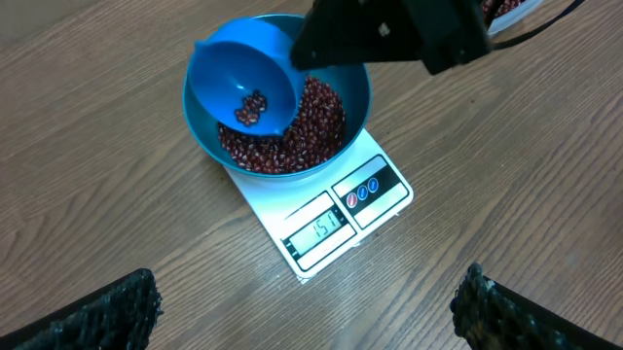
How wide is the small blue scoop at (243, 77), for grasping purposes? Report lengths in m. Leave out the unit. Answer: 0.079
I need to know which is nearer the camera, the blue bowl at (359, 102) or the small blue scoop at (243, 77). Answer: small blue scoop
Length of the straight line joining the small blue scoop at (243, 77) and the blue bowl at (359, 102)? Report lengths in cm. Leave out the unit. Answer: 11.4
